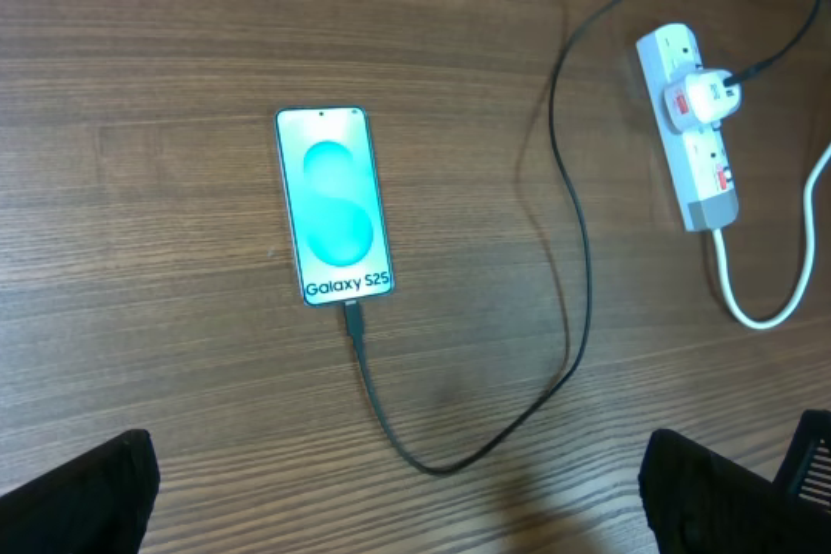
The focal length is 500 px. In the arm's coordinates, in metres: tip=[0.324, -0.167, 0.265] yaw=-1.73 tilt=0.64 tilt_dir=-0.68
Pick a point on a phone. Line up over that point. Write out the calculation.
Phone: pixel (321, 133)
Spot straight below the gripper: (263, 358)
Gap right in the picture ≈ 0.035 m
Gap up in the picture ≈ 0.167 m
Picture right, in the arm's axes = (cos(yaw), sin(yaw)) = (cos(-1.73), sin(-1.73)) = (-0.159, -0.987)
Picture up, in the arm's axes = (-sin(yaw), cos(yaw)) = (0.987, -0.159)
Move = gap right · picture right + gap up · picture up = 0.035 · (-0.159, -0.987) + 0.167 · (0.987, -0.159) = (0.159, -0.061) m
Goal = tip + move = (0.324, -0.167) + (0.159, -0.061) = (0.483, -0.228) m
Length of the move = √(0.159² + (-0.061)²) = 0.170 m
Lined up to begin with (within 0.02 m)? 0.170 ≥ 0.02, so no
